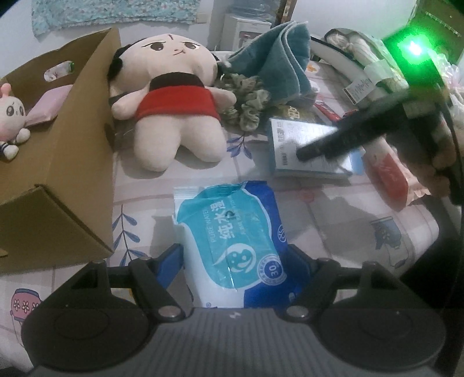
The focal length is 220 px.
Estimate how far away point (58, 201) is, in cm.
10.0
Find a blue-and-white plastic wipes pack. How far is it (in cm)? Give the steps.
Position in the image: (229, 229)
Opposite edges: (183, 258), (284, 234)
Size in pixels = sqrt((284 - 183)^2 + (258 - 234)^2) = 104 px
Physical size: about 6.8 cm
Depth = focal length * physical size / size in pixels = 220 * 6.8 / 104 = 14.4 cm
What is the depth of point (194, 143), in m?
0.233
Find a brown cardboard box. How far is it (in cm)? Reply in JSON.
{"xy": [57, 186], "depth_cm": 9.9}
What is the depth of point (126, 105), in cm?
19.9
